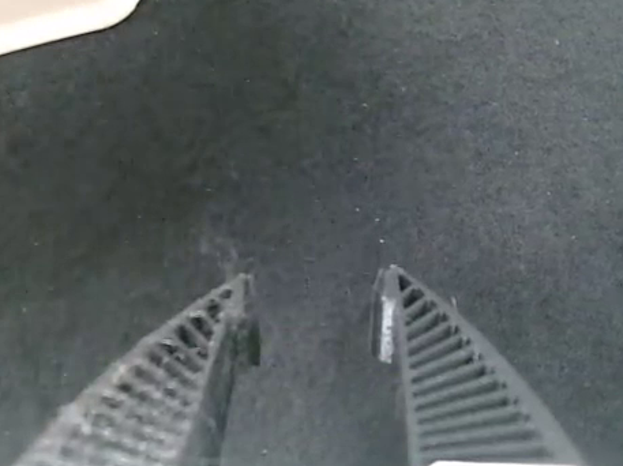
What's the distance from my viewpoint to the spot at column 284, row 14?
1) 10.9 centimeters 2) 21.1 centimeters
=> 2
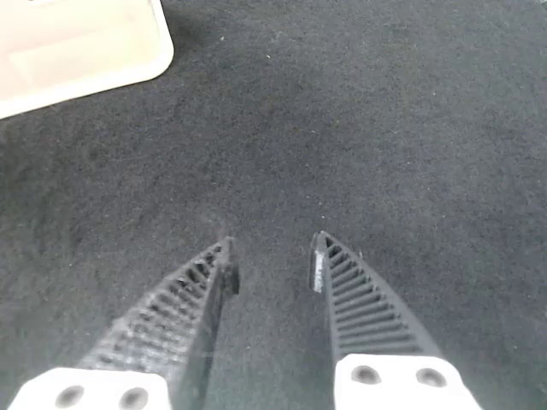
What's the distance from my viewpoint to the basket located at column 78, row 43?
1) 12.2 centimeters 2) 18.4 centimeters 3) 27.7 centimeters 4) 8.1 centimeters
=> 2
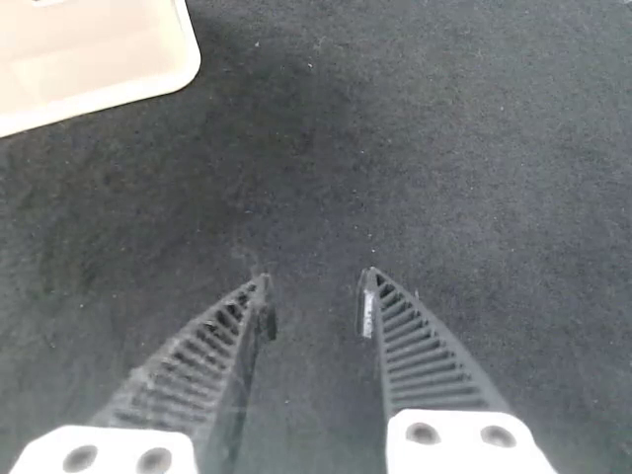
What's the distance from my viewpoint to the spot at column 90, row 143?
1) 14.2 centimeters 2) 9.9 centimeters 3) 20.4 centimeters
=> 3
